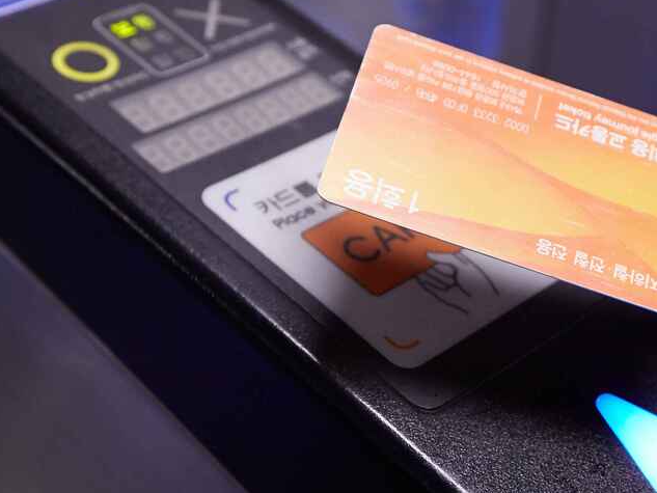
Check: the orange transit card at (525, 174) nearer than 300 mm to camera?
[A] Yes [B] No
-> [B]
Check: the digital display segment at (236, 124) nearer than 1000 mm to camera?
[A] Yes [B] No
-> [A]
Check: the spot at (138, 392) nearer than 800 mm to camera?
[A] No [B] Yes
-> [B]
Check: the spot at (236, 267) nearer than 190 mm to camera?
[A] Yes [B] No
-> [B]
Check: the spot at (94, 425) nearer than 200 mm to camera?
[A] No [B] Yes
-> [A]
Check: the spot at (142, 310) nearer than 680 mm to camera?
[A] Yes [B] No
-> [A]
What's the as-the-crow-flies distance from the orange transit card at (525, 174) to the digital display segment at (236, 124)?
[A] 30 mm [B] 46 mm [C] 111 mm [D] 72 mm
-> [D]
